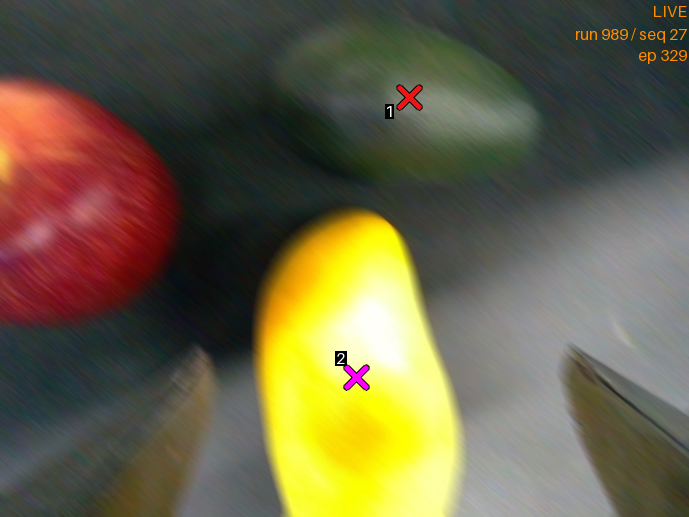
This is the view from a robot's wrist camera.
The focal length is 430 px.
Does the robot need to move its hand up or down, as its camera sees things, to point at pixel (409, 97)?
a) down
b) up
b) up
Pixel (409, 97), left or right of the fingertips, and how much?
0.012 m right
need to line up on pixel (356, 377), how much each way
0.005 m left, then 0.019 m down
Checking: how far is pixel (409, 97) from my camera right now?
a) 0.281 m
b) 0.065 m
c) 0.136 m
c) 0.136 m
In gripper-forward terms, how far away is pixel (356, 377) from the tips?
0.014 m
